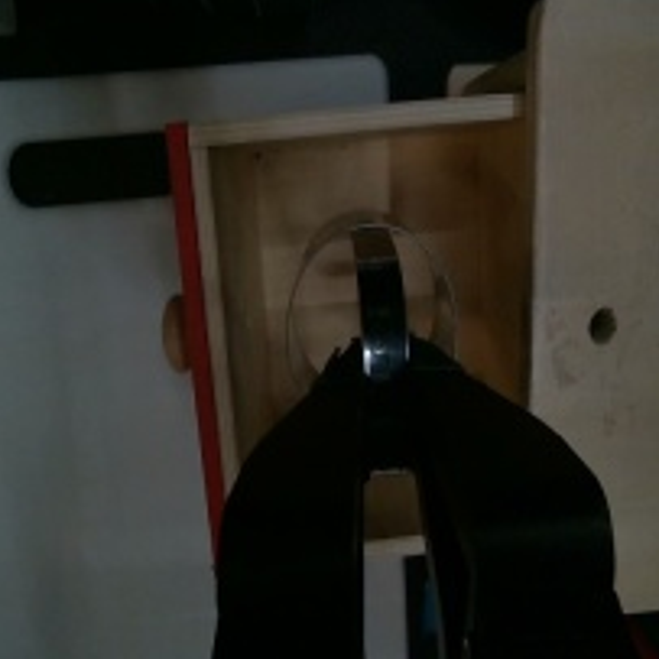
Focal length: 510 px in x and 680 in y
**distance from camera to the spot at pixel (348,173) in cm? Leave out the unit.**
25.6

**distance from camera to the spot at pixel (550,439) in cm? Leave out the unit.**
8.4

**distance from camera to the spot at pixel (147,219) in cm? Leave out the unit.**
27.2

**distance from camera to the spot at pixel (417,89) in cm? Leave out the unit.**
25.9

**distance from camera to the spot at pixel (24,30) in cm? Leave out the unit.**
25.6

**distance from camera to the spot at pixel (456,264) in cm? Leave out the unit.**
25.5

